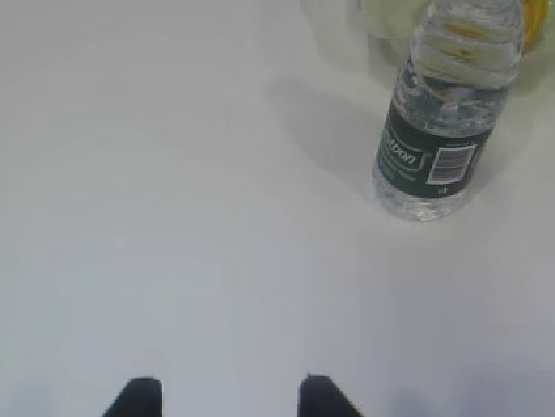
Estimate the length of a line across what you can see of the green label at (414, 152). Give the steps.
True size ≈ 5.3 cm
Edges: (381, 143), (473, 168)
Size in pixels = √((473 - 381)² + (168 - 143)²) = 95 px
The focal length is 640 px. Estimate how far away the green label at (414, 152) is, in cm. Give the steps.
Depth = focal length × true size / size in pixels = 640 × 5.3 / 95 = 35.7 cm
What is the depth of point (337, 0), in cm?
53.4
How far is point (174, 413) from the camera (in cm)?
35.0
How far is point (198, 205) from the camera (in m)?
0.426
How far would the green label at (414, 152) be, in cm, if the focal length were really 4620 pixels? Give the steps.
Depth = focal length × true size / size in pixels = 4620 × 5.3 / 95 = 257.7 cm
